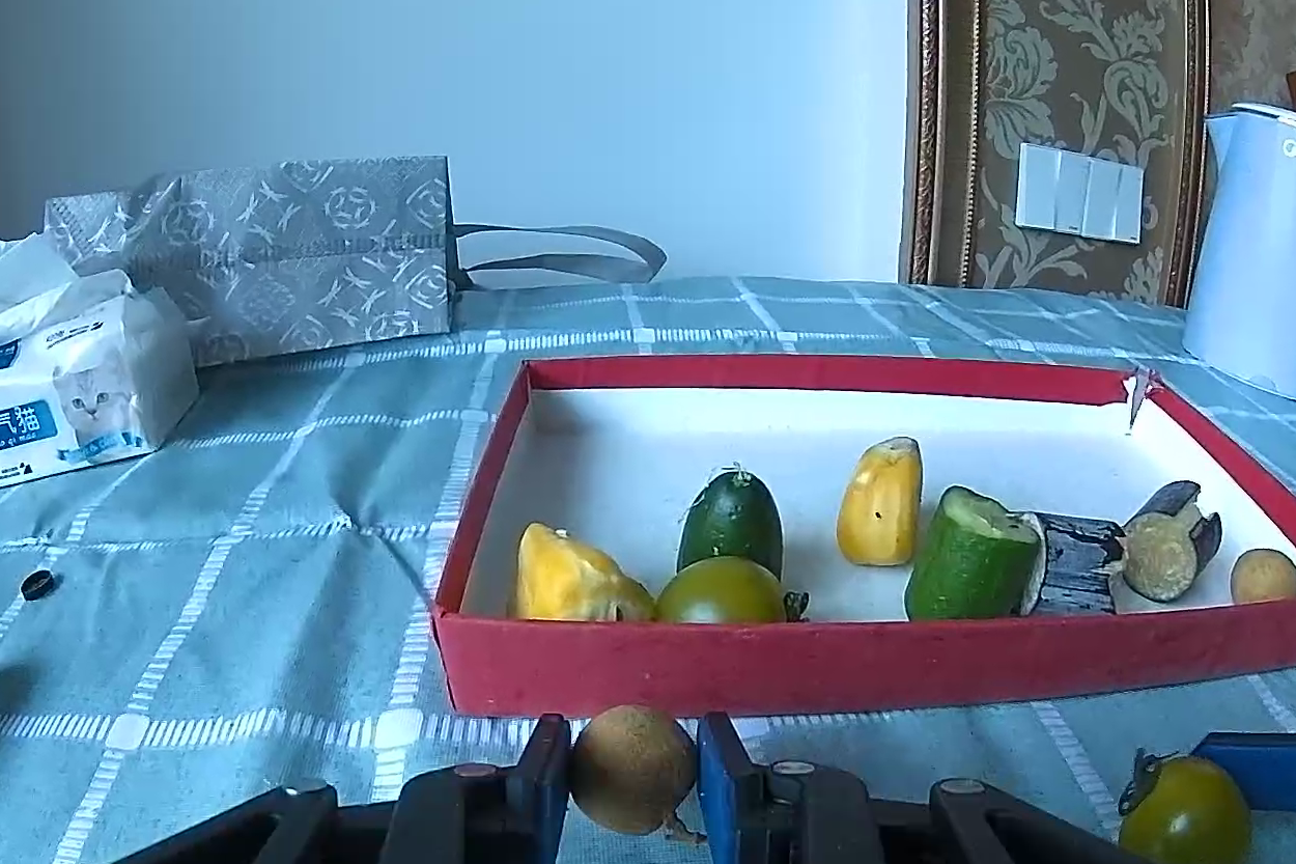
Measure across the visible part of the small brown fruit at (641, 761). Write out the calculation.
Physical size ~ 2.4 cm
Endpoints: (632, 836), (649, 709)
Size in pixels = sqrt((649 - 632)**2 + (836 - 709)**2) = 128 px
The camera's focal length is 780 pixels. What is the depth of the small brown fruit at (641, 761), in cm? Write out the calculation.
Depth = focal length * physical size / size in pixels = 780 * 2.4 / 128 = 14.6 cm
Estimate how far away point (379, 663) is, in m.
0.217
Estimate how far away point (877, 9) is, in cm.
59.6
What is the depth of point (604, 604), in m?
0.188
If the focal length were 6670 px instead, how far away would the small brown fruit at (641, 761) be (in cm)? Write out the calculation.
Depth = focal length * physical size / size in pixels = 6670 * 2.4 / 128 = 125.1 cm
